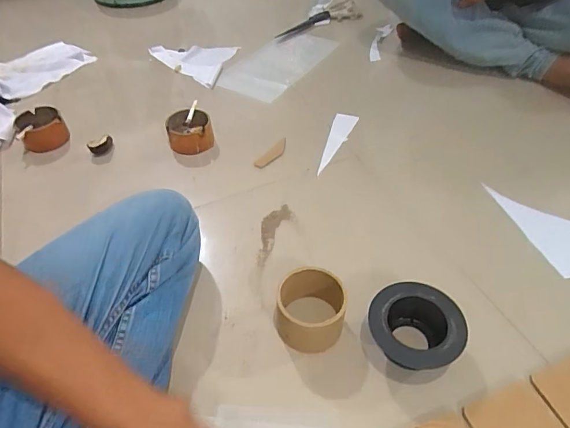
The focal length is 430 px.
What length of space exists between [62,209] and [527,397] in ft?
2.360

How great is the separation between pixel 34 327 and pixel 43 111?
67.3 centimetres

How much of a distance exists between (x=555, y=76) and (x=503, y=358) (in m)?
0.715

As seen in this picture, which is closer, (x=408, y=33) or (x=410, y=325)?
(x=410, y=325)

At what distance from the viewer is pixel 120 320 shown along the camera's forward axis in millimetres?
461

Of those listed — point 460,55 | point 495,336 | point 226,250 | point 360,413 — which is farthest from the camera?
point 460,55

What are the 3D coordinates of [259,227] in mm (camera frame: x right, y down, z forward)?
(-39, 21, 678)

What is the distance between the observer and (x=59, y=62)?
1.070 meters

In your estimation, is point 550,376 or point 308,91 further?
point 308,91

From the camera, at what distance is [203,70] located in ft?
3.393

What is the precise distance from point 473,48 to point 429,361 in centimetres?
77.6

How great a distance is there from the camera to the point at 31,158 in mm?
825

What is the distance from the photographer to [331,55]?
1.074 m

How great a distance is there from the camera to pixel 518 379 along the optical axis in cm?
50.5

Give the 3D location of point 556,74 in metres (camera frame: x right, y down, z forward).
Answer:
(0.590, -0.302, 0.938)

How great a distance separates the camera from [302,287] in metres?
0.560

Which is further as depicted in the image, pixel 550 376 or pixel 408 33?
pixel 408 33

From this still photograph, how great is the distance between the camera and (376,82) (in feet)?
3.321

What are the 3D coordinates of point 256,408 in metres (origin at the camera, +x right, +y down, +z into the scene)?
(-0.033, 0.222, 0.493)

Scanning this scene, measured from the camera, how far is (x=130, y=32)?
4.508 feet

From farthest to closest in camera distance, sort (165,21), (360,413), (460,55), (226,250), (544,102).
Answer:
1. (165,21)
2. (460,55)
3. (544,102)
4. (226,250)
5. (360,413)

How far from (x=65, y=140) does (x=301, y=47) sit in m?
0.600

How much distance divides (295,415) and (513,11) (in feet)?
3.290
